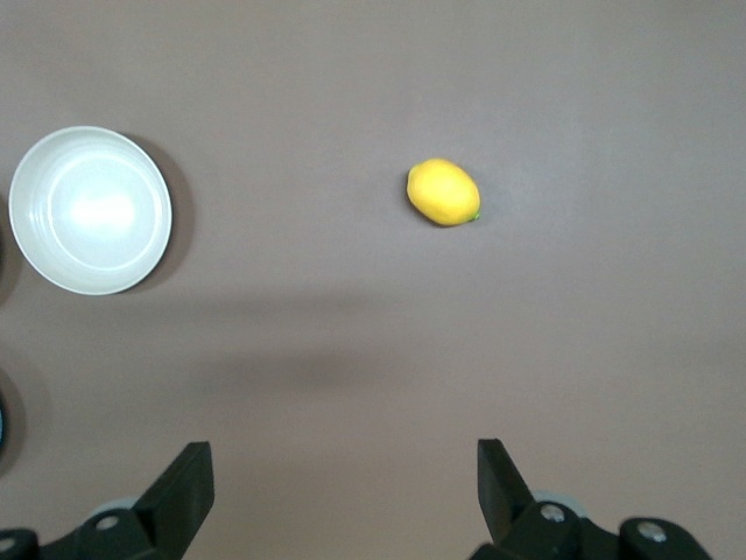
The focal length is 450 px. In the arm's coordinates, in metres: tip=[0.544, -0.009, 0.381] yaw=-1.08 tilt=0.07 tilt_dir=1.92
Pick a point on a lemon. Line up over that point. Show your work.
Lemon: at (441, 189)
Where the gripper would land: (385, 296)
Offset right in the image ≈ 0.064 m
Offset up in the image ≈ 0.122 m
Image right, in the arm's axes = (cos(yaw), sin(yaw)) = (cos(-1.08), sin(-1.08)) = (0.471, -0.882)
Image up, in the arm's axes = (-sin(yaw), cos(yaw)) = (0.882, 0.471)
Move = offset right · image right + offset up · image up = 0.064 · (0.471, -0.882) + 0.122 · (0.882, 0.471) = (0.138, 0.001) m
Goal = tip + move = (0.544, -0.009) + (0.138, 0.001) = (0.682, -0.008) m
Length of the move = √(0.138² + 0.001²) = 0.138 m
Lined up to begin with (within 0.02 m)? 0.138 ≥ 0.02, so no
